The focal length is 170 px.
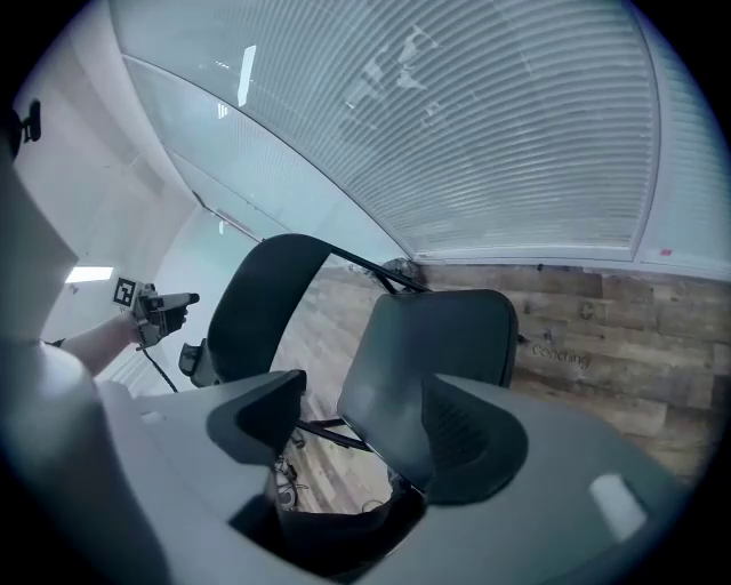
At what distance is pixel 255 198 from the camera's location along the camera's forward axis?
1.31 meters

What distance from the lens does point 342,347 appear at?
53.30 inches

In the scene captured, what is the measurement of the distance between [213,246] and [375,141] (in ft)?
13.75

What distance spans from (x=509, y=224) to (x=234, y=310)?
0.96 m

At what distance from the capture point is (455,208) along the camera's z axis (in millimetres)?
614

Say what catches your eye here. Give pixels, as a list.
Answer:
- seat (428, 344)

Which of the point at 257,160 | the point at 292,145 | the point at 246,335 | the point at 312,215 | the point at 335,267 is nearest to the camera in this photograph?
the point at 246,335

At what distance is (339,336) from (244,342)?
3.666ft

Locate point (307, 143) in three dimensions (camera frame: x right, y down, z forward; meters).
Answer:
(-0.244, -0.635, 0.591)

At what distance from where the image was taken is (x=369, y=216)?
0.90 metres

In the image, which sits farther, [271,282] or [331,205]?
[331,205]

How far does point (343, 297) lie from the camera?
1.71 m

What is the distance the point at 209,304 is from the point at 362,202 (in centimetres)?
408.7

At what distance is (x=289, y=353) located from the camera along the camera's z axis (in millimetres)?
2119

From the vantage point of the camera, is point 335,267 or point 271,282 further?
point 335,267

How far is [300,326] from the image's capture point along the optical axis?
2232 millimetres

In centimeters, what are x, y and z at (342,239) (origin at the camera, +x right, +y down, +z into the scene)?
(-18.5, -42.0, 138.4)

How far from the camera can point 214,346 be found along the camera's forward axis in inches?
13.61
